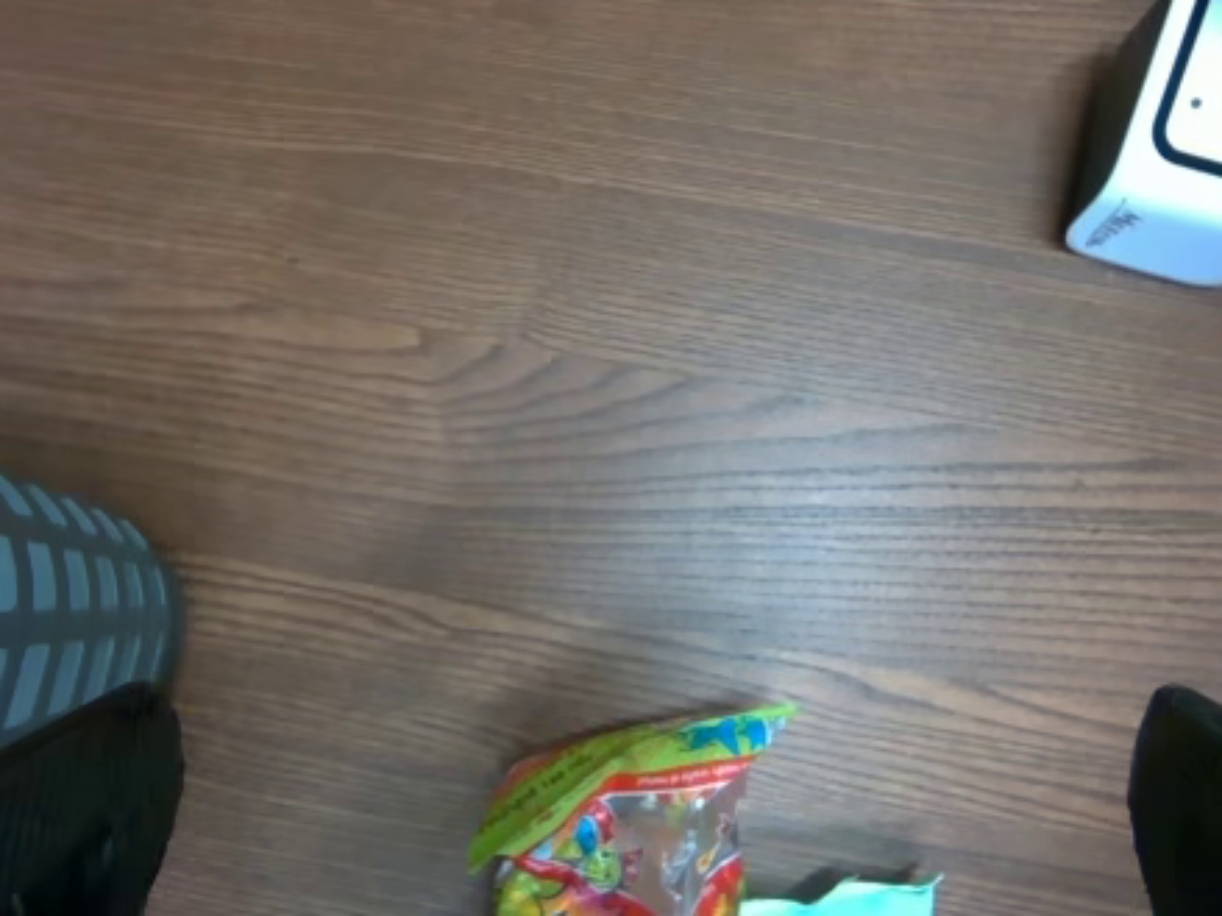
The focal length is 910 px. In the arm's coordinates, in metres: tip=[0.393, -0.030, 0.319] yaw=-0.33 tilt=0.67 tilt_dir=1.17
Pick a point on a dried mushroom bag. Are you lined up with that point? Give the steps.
Dried mushroom bag: at (613, 822)
Where the gripper would land if lowered straight down: (601, 637)
Error right in the image ≈ 0.005 m
Error up in the image ≈ -0.070 m
Image right, in the arm's axes = (cos(yaw), sin(yaw)) = (cos(-0.33), sin(-0.33)) = (0.946, -0.324)
Image up, in the arm's axes = (-sin(yaw), cos(yaw)) = (0.324, 0.946)
Move = error right * image right + error up * image up = 0.005 * (0.946, -0.324) + (-0.070) * (0.324, 0.946) = (-0.018, -0.068) m
Goal = tip + move = (0.393, -0.030) + (-0.018, -0.068) = (0.375, -0.098) m
Length of the move = sqrt((-0.018)^2 + (-0.068)^2) = 0.070 m
Lined up (within 0.02 m)? 0.070 >= 0.02, so no
